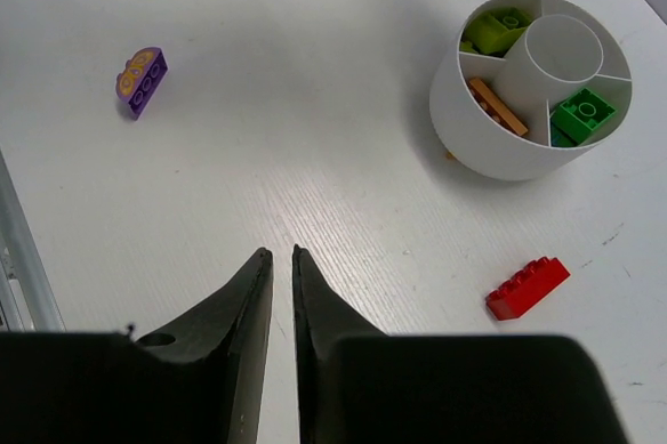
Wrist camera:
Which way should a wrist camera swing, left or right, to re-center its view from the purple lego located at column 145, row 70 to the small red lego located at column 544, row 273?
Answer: right
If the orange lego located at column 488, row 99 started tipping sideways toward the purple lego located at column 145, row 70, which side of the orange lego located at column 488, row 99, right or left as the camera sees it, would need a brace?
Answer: left
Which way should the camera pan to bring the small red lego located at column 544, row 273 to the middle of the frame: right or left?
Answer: right
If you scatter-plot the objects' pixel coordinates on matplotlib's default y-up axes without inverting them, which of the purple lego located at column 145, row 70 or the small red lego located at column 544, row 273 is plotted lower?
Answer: the purple lego
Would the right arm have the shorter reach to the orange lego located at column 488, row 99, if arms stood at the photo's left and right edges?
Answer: yes
